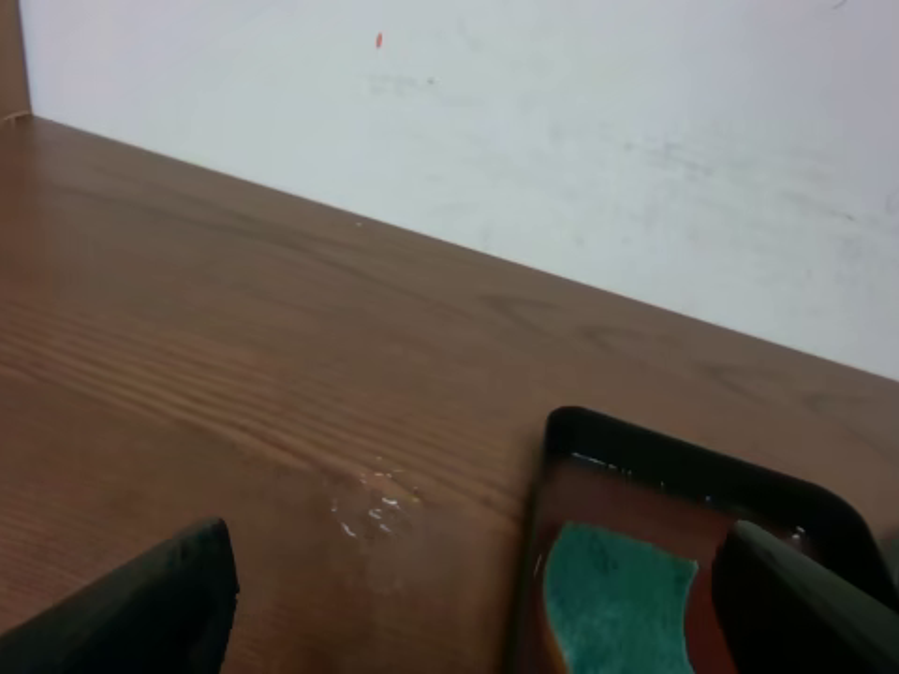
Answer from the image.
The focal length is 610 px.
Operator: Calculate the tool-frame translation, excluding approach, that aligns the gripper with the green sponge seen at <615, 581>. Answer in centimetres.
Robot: Right 6.2cm; down 14.3cm
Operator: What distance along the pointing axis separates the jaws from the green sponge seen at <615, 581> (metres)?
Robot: 0.123m
